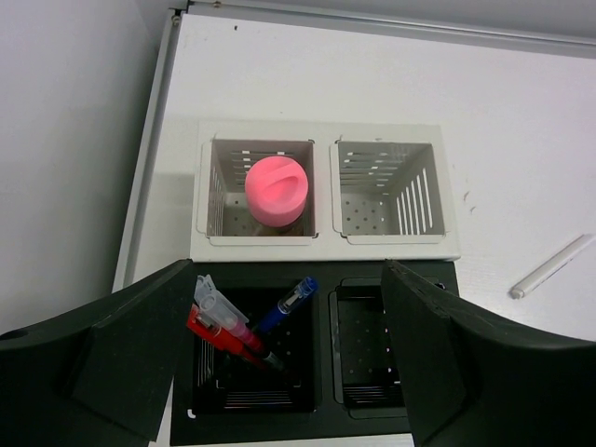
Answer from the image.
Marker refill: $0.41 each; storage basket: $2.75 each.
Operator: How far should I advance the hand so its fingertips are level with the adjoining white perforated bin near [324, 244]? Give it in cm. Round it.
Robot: 7 cm
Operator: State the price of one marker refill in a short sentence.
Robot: One marker refill costs $0.41.
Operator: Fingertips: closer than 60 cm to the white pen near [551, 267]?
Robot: Yes
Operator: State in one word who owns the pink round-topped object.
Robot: Unknown
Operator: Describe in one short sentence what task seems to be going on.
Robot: A gripper seems to be sorting pens and other small items into bins.
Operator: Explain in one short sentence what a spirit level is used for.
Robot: A spirit level is used to check whether a surface is perfectly horizontal or vertical.
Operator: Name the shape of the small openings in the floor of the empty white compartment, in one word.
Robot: Round
